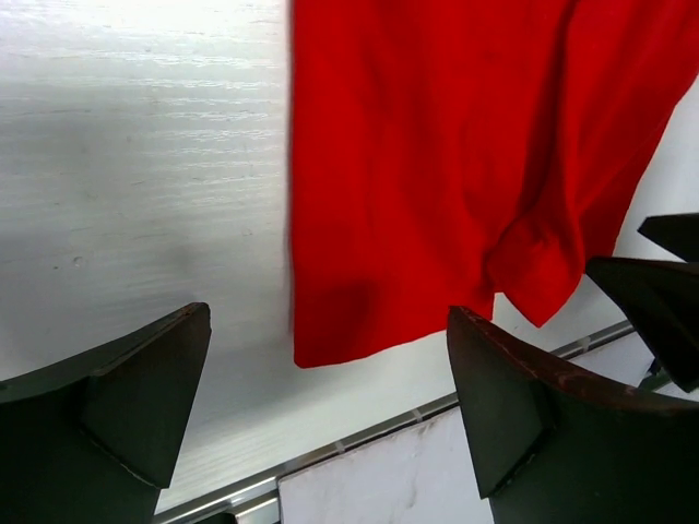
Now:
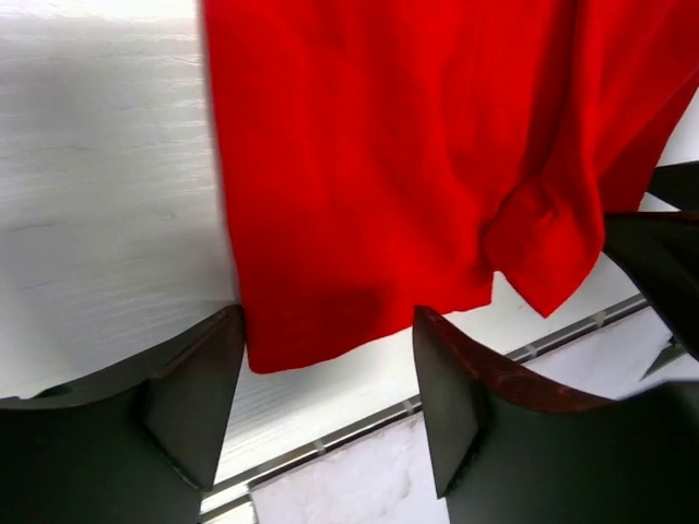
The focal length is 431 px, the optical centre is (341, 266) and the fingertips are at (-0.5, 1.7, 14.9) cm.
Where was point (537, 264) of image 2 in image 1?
[532, 283]
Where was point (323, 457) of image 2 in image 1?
[343, 456]
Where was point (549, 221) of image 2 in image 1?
[541, 248]
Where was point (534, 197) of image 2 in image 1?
[528, 229]
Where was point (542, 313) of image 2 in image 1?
[536, 324]
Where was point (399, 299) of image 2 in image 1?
[417, 310]
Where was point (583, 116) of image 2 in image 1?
[565, 166]
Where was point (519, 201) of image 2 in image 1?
[516, 232]
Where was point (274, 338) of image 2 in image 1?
[318, 335]
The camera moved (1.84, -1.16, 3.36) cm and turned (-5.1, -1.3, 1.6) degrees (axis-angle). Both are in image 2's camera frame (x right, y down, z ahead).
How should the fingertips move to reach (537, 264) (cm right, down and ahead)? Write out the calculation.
Same point in image 1: (532, 283)
Lens distortion: small
Corrected for the turn = (532, 283) rotated by (5.1, 1.3, -1.6) degrees = (544, 239)
Shift in y = 239 - 264 = -25 px
Pixels from centre = 239 - 266 = -27 px
Depth = (focal length · move down - pixels from centre · move ahead) / shift = (431 · (-1.16) - (-27) · 3.36) / (-25) = (-499.96 - (-90.72)) / (-25) = -409.24 / (-25) = 16.4 cm
Right of the camera = (x - centre x) · depth / focal length = (537 - 341) · 16.4 / 431 = 7.5 cm
Down from the camera = (y - centre y) · depth / focal length = (264 - 266) · 16.4 / 431 = -0.1 cm
From the fingertips = (right, down, depth) - fingertips = (7.5, -0.1, 16.4) - (-0.5, 1.7, 14.9) = (8.0, -1.8, 1.5) cm
Would the fingertips close on that exact spot? no
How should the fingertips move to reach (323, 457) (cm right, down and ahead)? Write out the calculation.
Same point in image 1: (343, 456)
Lens distortion: small
Corrected for the turn = (343, 456) rotated by (5.1, 1.3, -1.6) degrees = (357, 412)
Shift in y = 412 - 457 = -45 px
Pixels from centre = 412 - 266 = 146 px
Depth = (focal length · move down - pixels from centre · move ahead) / shift = (431 · (-1.16) - 146 · 3.36) / (-45) = (-499.96 - 490.56) / (-45) = -990.52 / (-45) = 22.0 cm
Right of the camera ≈ -0.9 cm
Down from the camera ≈ 9.9 cm
From the fingertips = (right, down, depth) - fingertips = (-0.9, 9.9, 22.0) - (-0.5, 1.7, 14.9) = (-0.4, 8.2, 7.1) cm
Would the fingertips close on that exact spot? no
